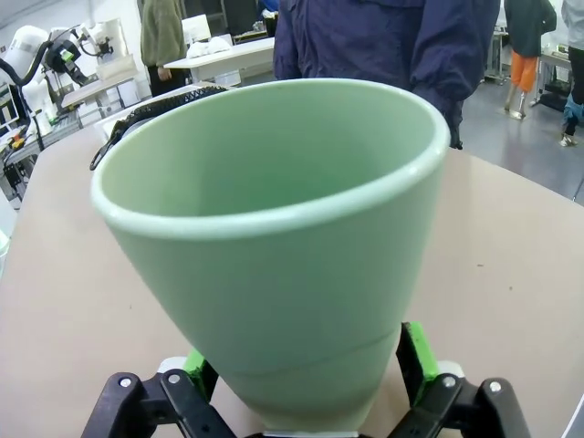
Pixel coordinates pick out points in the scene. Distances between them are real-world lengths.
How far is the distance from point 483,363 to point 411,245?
164 millimetres

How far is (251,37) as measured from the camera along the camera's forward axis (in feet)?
13.377

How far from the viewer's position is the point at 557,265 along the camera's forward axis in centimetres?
21.3

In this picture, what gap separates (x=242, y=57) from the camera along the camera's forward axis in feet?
5.136

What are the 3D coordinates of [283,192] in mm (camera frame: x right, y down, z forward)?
(-3, -12, 117)

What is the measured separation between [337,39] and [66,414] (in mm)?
618

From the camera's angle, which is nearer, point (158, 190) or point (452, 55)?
point (158, 190)

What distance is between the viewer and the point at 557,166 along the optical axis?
5.708 feet

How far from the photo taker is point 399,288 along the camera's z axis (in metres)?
0.071

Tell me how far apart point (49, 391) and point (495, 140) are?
2.704m

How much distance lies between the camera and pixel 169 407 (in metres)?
0.089

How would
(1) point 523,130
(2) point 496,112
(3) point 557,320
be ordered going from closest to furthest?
(3) point 557,320, (1) point 523,130, (2) point 496,112

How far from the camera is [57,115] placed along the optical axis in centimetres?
194.7

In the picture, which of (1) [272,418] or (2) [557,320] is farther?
(2) [557,320]

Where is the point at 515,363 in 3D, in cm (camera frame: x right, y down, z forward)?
(14.1, 8.7, 16.2)

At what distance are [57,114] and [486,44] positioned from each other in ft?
9.192

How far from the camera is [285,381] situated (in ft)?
0.282

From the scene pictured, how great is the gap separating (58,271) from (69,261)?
18 millimetres

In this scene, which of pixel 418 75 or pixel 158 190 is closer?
pixel 158 190

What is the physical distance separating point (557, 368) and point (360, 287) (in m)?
0.197

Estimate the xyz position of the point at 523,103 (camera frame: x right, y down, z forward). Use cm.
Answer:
(218.1, -115.7, 241.8)

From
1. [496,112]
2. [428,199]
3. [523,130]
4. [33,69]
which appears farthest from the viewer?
[496,112]

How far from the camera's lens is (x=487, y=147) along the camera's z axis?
204.3cm
